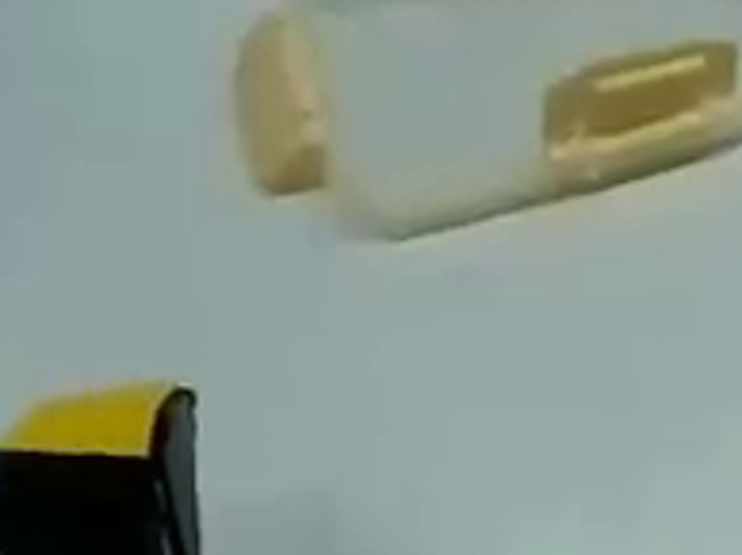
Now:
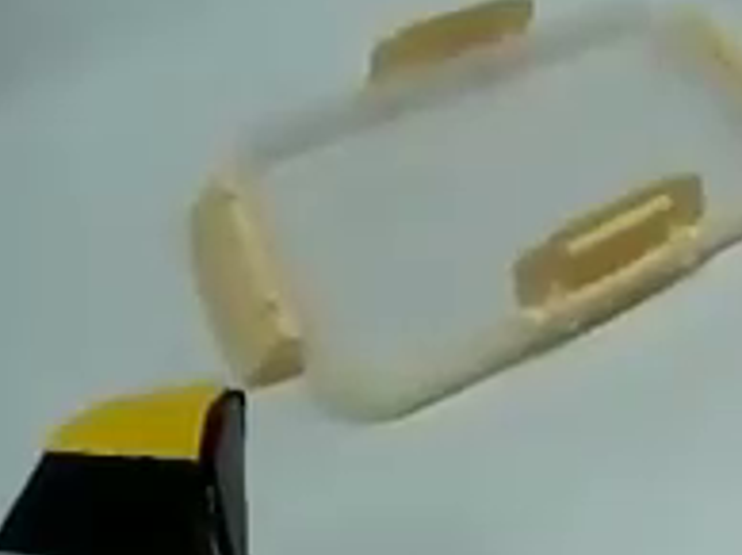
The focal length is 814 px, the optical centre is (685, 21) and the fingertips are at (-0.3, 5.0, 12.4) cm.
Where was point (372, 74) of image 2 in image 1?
out of view
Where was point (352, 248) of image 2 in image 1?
[392, 87]
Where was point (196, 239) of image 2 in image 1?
[243, 60]
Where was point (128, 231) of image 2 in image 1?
[178, 53]
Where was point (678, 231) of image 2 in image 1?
[710, 102]
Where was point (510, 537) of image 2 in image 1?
[497, 362]
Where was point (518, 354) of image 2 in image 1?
[537, 197]
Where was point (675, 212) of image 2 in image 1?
[708, 77]
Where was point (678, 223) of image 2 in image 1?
[711, 93]
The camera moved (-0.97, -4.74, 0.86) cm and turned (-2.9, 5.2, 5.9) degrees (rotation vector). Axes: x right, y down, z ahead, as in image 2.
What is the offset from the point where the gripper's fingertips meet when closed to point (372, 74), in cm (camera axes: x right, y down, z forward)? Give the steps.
In image 1: out of view, so can't triangulate
Depth: about 24.8 cm
Right of the camera: about -10.0 cm
Down from the camera: about 1.7 cm
Offset = (right, down, depth) - fingertips = (-10.0, 1.7, 24.8) - (-0.3, 5.0, 12.4) = (-9.7, -3.3, 12.4) cm
Between the fingers? no
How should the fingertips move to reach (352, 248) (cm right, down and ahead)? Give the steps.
In image 1: (392, 87)
Lens distortion: too large to triangulate
Depth: about 21.9 cm
Right of the camera: about -9.8 cm
Down from the camera: about 6.7 cm
Offset = (right, down, depth) - fingertips = (-9.8, 6.7, 21.9) - (-0.3, 5.0, 12.4) = (-9.5, 1.7, 9.5) cm
Between the fingers? no
